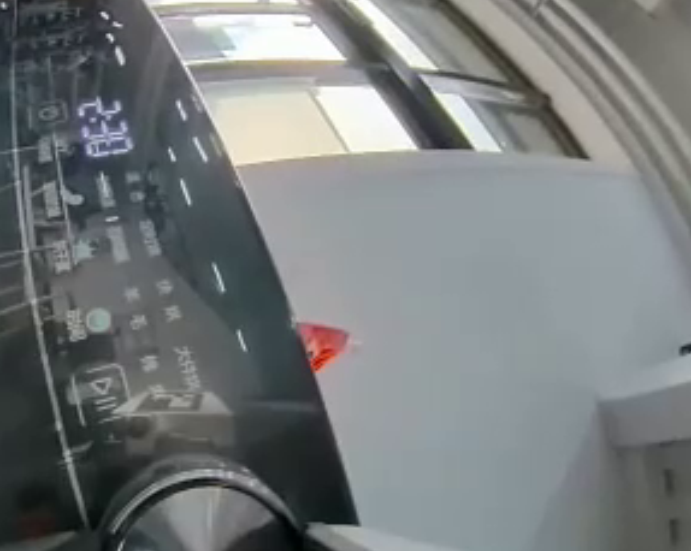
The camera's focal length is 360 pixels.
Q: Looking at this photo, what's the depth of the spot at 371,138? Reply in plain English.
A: Depth: 6.9 ft.
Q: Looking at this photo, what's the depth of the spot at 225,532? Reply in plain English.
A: Depth: 0.2 ft.
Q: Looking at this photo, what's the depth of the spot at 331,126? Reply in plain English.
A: Depth: 6.5 ft.
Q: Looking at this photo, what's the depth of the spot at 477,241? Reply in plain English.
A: Depth: 4.8 ft.
